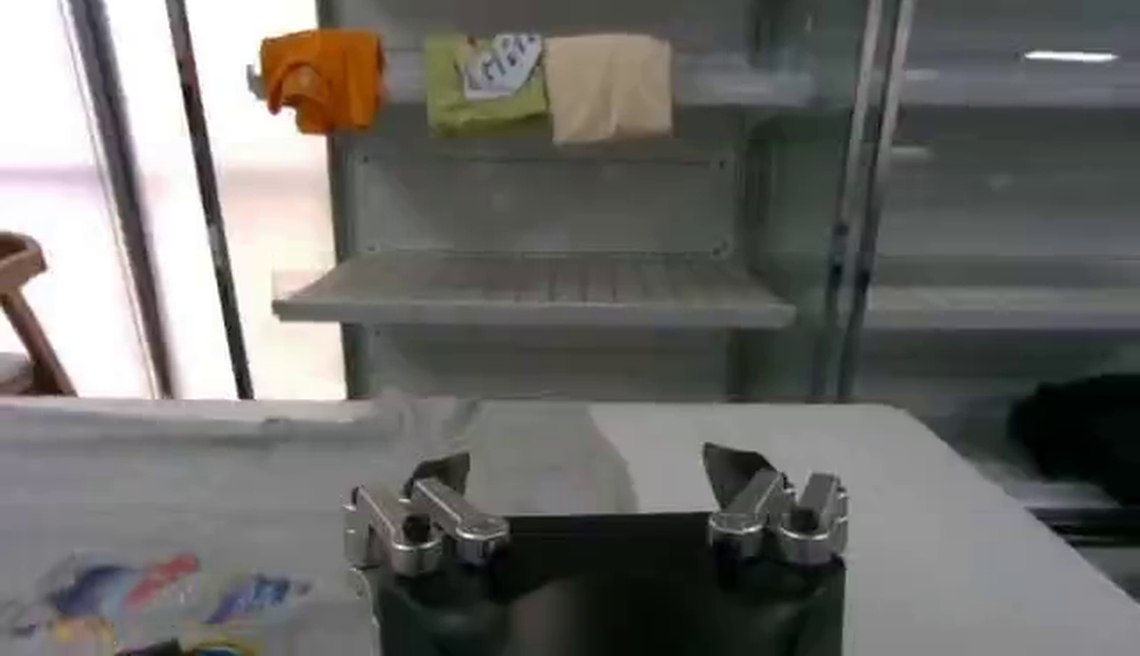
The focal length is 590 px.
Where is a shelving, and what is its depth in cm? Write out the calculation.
Location: (394, 287)
Edge pixels: (309, 286), (770, 292)
Size in pixels = sqrt((770 - 309)^2 + (292 - 286)^2) = 461 px
Physical size ≈ 86.5 cm
Distance = focal length * physical size / size in pixels = 590 * 86.5 / 461 = 110.7 cm
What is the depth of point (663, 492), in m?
0.379
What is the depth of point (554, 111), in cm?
90.5
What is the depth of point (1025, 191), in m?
1.294
